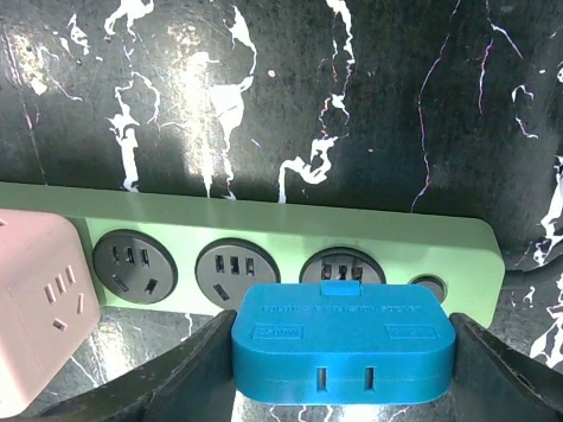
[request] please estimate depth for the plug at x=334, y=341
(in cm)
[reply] Around 12.3 centimeters
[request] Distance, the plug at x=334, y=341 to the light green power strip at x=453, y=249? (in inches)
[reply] Around 3.2 inches
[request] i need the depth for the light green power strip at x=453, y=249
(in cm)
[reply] Around 18.5 centimeters
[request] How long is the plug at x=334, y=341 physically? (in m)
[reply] Around 0.060 meters
